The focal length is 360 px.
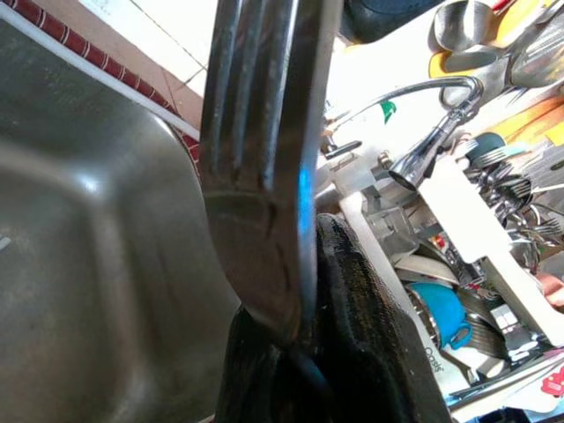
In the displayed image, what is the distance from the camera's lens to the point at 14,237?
1.098 feet

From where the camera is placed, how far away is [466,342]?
0.71 m

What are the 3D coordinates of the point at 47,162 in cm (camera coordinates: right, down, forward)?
(-25.3, -5.4, 37.8)

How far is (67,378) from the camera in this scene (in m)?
0.32

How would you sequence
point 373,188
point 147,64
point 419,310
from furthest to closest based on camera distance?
1. point 373,188
2. point 419,310
3. point 147,64

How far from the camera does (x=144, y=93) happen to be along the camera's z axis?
0.36 meters

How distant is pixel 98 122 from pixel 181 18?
15.4 cm

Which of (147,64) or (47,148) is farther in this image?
(147,64)

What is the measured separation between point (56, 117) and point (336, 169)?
575 millimetres

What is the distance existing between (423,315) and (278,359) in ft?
2.42

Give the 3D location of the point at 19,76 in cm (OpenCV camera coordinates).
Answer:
(-22.2, -11.5, 29.7)

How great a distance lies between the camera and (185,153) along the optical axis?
402 mm

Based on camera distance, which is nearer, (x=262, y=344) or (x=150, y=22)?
(x=262, y=344)

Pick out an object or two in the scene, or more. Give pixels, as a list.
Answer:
- fork (265, 159)

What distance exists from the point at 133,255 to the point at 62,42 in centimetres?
22.0

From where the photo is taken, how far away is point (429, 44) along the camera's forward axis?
1.998 feet

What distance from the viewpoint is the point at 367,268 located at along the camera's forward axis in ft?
0.23

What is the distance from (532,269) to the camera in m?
0.75
